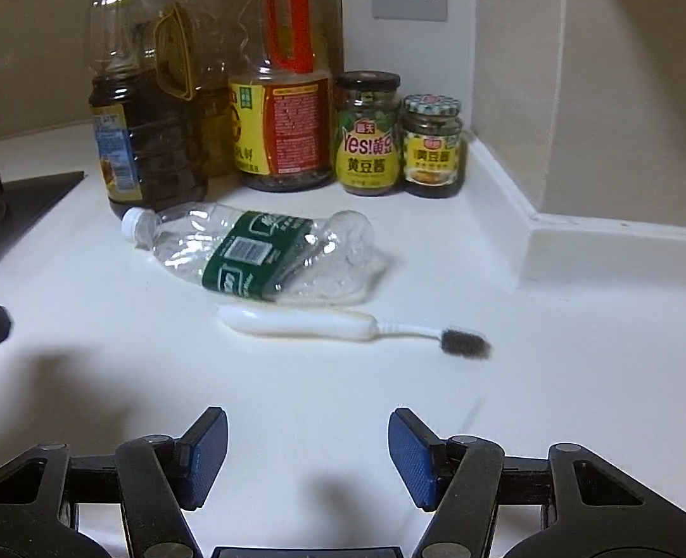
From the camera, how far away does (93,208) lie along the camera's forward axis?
1.612 ft

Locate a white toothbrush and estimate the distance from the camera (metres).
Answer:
[308,324], 0.300 metres

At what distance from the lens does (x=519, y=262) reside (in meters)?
0.34

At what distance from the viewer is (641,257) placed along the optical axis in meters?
0.33

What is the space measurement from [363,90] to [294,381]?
29.2 centimetres

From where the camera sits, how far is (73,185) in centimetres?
55.6

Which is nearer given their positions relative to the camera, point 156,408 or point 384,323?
point 156,408

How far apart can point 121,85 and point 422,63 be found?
12.23 inches

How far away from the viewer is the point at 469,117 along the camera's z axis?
0.50 meters

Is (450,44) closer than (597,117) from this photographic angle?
No

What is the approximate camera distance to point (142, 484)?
71 mm

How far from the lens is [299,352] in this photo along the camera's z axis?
0.29 m

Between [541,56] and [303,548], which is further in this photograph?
[541,56]

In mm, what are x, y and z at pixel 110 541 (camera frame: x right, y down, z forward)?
(-101, 116, 168)

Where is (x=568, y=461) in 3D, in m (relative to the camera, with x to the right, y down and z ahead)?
(0.045, 0.035, 0.080)

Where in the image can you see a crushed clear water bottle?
(258, 252)

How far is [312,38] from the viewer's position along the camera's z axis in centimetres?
42.5

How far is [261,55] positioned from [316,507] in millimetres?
406

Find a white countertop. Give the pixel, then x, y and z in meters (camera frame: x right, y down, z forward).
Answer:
[593,373], at (0.162, 0.058, 0.270)

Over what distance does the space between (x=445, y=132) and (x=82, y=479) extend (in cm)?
44.4
